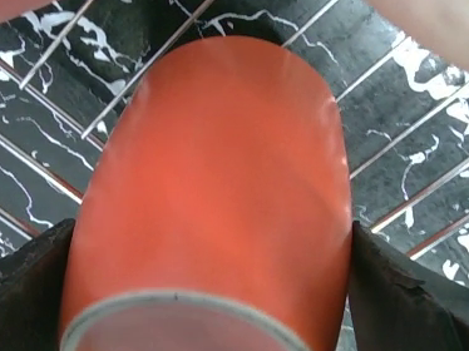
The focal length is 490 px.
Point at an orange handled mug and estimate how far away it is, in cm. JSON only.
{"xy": [205, 301], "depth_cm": 8.9}
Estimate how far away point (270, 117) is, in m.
0.12
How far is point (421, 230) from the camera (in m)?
0.25
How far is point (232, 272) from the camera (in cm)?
9.3
